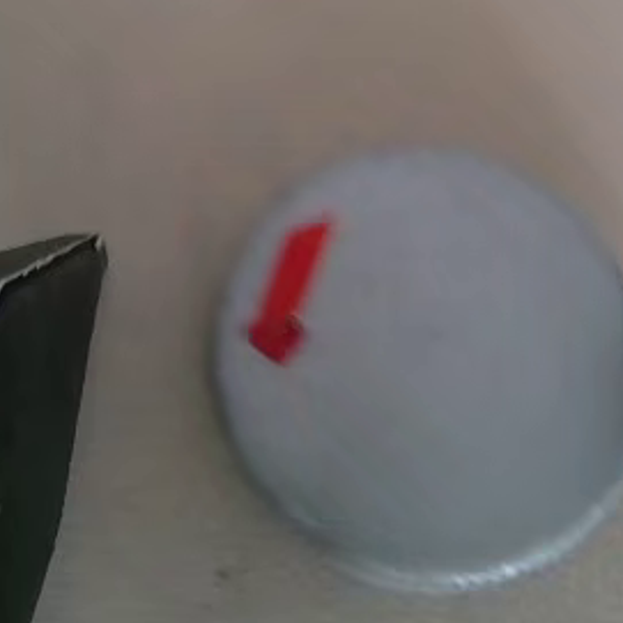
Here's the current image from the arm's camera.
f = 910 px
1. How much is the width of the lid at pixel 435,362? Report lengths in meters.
0.050
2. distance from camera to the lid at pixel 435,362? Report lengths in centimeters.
10.0
